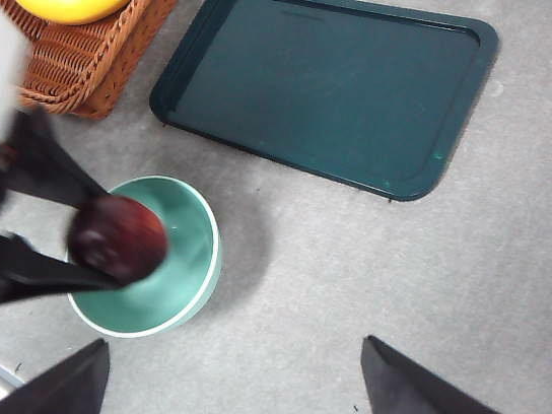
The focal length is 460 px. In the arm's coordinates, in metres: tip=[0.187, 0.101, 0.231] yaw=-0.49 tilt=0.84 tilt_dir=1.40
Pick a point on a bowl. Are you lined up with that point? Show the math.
Bowl: at (192, 274)
Going straight down, the gripper lands at: (336, 409)
Gap right in the picture: about -0.103 m
Gap up in the picture: about 0.102 m
Picture right, in the arm's axes = (cos(yaw), sin(yaw)) = (cos(-0.49), sin(-0.49)) = (0.882, -0.471)
Picture up, in the arm's axes = (-sin(yaw), cos(yaw)) = (0.471, 0.882)
Move = gap right * picture right + gap up * picture up = -0.103 * (0.882, -0.471) + 0.102 * (0.471, 0.882) = (-0.043, 0.138) m
Target = tip + move = (0.187, 0.101) + (-0.043, 0.138) = (0.144, 0.239) m
Distance to move = sqrt((-0.043)^2 + 0.138^2) = 0.145 m
Lined up (within 0.02 m)? 0.145 >= 0.02, so no
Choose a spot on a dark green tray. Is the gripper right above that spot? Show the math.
Dark green tray: at (328, 91)
Going straight down, the gripper lands at: (336, 409)
Gap right in the picture: about 0.015 m
Gap up in the picture: about 0.250 m
Picture right, in the arm's axes = (cos(yaw), sin(yaw)) = (cos(-0.49), sin(-0.49)) = (0.882, -0.471)
Picture up, in the arm's axes = (-sin(yaw), cos(yaw)) = (0.471, 0.882)
Move = gap right * picture right + gap up * picture up = 0.015 * (0.882, -0.471) + 0.250 * (0.471, 0.882) = (0.131, 0.213) m
Target = tip + move = (0.187, 0.101) + (0.131, 0.213) = (0.318, 0.314) m
Distance to move = sqrt(0.131^2 + 0.213^2) = 0.250 m
Lined up (within 0.02 m)? 0.250 >= 0.02, so no
